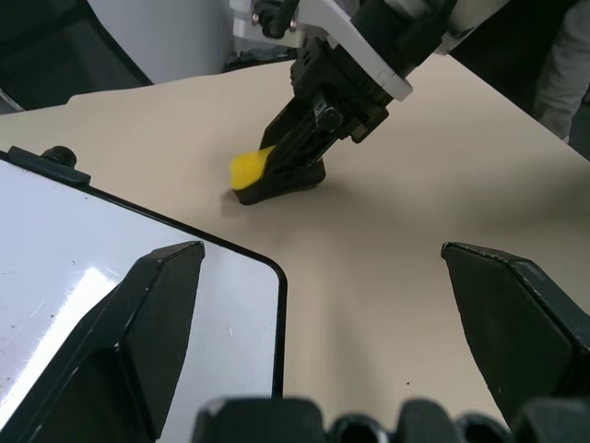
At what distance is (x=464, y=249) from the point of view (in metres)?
0.09

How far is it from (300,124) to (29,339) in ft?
0.55

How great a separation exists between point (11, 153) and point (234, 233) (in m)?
0.12

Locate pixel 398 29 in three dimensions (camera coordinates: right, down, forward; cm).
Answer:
(5.1, -9.5, 17.6)

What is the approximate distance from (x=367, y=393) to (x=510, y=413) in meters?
0.09

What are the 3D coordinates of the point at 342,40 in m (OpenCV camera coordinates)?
(0.023, -0.091, 0.180)

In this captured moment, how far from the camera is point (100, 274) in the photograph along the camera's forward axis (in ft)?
0.47

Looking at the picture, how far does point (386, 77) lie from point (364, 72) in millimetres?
12

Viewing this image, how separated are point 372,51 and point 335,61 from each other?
23 mm

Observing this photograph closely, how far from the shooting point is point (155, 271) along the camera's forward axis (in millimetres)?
72

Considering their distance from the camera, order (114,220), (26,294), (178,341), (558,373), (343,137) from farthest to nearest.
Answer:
(343,137), (114,220), (26,294), (178,341), (558,373)

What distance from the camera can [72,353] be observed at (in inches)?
2.23

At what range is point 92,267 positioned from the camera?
14.3cm

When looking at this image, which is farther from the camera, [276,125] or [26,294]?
[276,125]

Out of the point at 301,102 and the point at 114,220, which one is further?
the point at 301,102

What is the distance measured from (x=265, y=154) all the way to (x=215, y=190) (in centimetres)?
4.8

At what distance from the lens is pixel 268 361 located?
0.484ft

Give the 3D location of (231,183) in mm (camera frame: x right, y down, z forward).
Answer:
(-45, -28, 256)

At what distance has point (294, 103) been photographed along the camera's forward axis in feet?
0.80

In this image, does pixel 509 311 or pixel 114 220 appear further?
pixel 114 220

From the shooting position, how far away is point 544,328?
0.209 ft

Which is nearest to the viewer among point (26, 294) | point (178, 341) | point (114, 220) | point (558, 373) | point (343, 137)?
point (558, 373)

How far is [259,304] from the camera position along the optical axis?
0.543 ft
